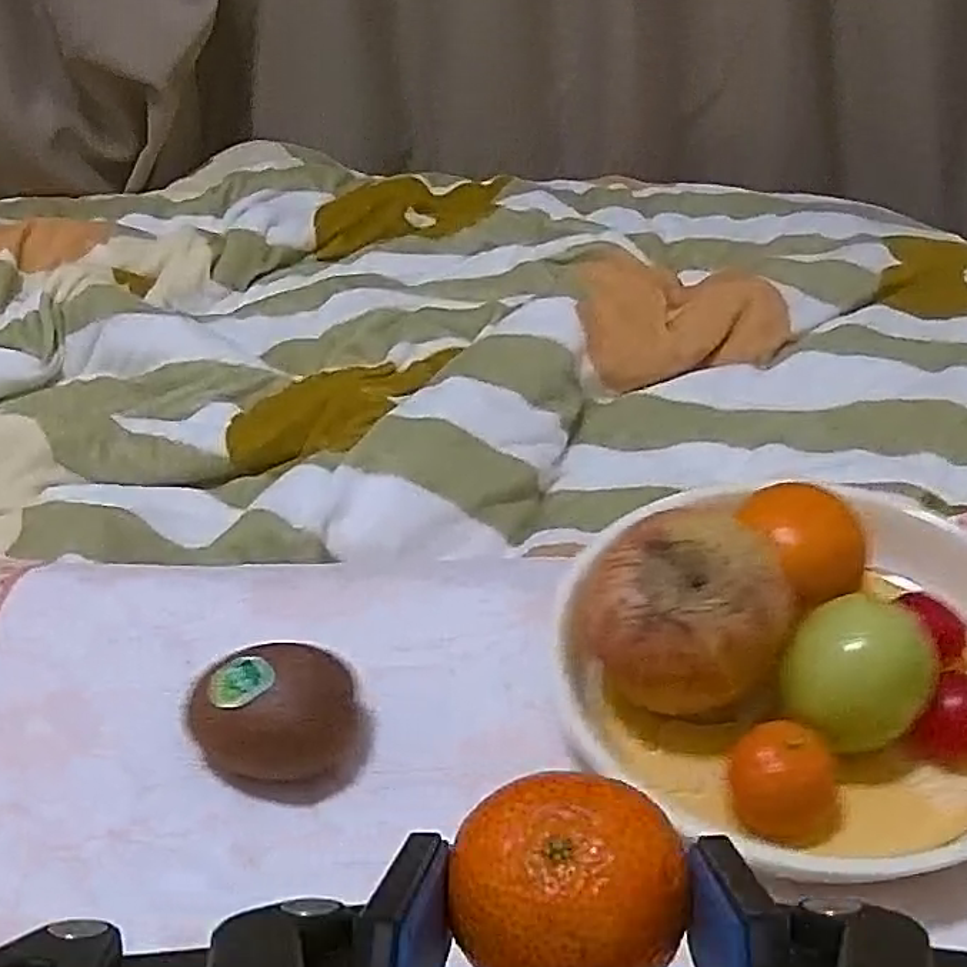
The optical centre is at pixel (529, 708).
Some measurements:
Give the 3D coordinates of the mandarin relative to the camera origin, in inches, with the axis convention x right, y up, z backward.
Answer:
(0.0, -1.3, -4.8)
Where in 3D space is the kiwi, relative to the camera? Use the camera axes x right, y up, z backward and give the answer in inches.
Answer:
(-3.8, -1.4, -13.7)
